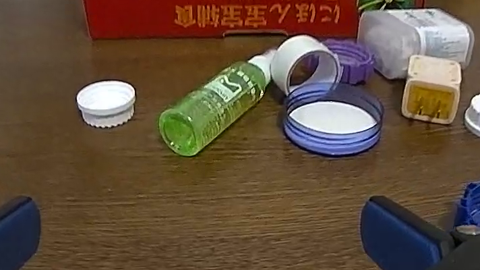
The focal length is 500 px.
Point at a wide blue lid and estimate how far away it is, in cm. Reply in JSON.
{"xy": [334, 125], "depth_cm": 31.1}
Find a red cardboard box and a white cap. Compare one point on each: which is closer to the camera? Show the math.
Red cardboard box: pixel (251, 10), depth ≈ 46.0 cm
White cap: pixel (104, 103), depth ≈ 34.0 cm
Comparison: 34.0 < 46.0
Closer to the camera: white cap
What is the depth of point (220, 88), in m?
0.321
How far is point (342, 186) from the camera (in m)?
0.275
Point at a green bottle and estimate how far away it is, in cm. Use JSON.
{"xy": [211, 106], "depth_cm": 30.7}
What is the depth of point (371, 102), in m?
0.332
